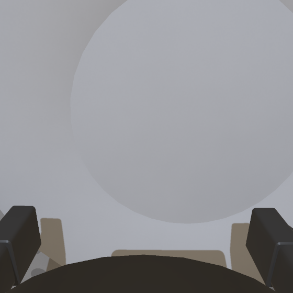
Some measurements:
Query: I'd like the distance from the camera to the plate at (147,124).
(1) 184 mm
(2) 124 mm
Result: 2
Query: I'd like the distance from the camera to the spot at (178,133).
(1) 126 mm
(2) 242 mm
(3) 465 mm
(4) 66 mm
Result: 1
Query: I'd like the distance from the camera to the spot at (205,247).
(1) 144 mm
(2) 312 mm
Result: 1
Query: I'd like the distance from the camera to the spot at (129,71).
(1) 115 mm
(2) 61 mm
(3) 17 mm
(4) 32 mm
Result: 1
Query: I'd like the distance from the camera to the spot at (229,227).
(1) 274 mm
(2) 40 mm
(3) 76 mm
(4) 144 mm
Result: 4
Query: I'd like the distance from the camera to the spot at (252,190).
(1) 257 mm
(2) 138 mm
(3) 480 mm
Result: 2
